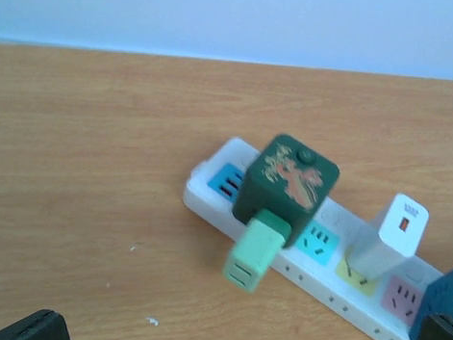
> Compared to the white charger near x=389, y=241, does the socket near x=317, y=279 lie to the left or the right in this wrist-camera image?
left
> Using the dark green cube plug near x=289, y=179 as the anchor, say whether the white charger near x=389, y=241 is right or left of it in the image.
right
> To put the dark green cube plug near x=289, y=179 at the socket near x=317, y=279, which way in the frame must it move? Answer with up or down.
down
